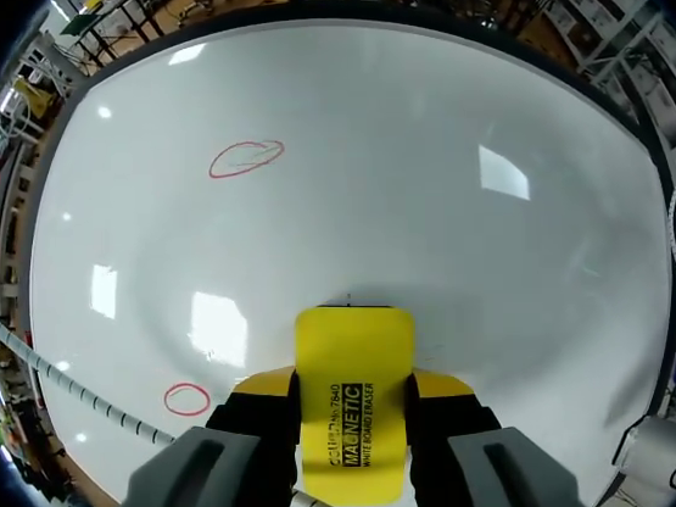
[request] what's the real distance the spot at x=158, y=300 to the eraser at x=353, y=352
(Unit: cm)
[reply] 13.0
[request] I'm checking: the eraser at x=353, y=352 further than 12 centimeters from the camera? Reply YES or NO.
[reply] NO
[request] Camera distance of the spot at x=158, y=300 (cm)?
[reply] 13.5
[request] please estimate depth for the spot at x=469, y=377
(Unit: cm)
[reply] 12.0
